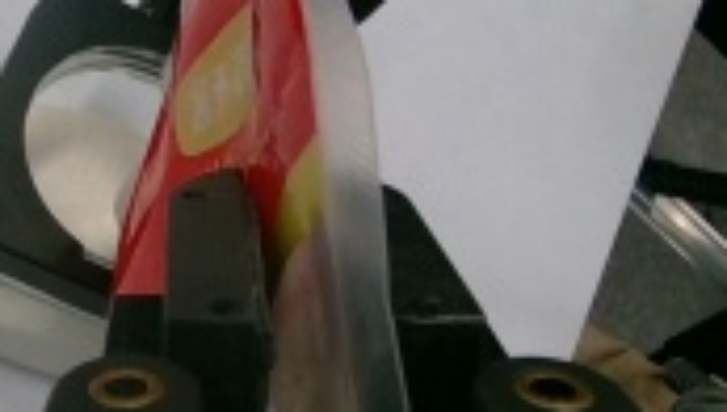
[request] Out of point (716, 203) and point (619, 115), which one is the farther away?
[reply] point (716, 203)
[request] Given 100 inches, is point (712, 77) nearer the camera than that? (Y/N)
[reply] Y
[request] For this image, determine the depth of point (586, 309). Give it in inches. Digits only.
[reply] 15.8
